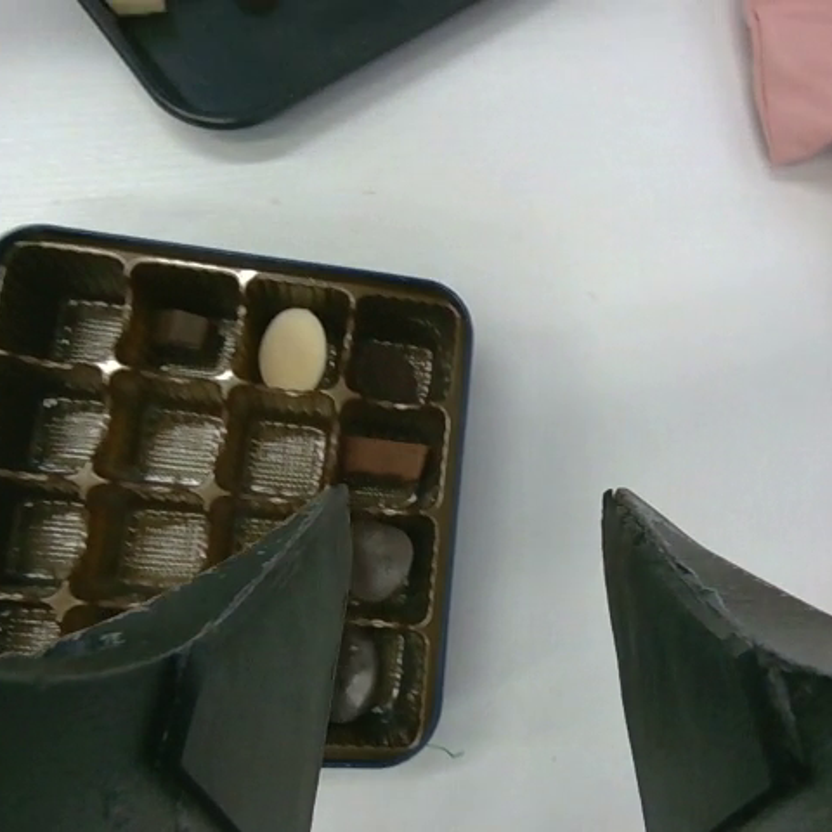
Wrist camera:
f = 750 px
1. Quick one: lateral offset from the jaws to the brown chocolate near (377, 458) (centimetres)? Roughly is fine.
That's 4 centimetres left.
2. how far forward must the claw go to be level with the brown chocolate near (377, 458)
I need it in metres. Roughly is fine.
About 0.10 metres.
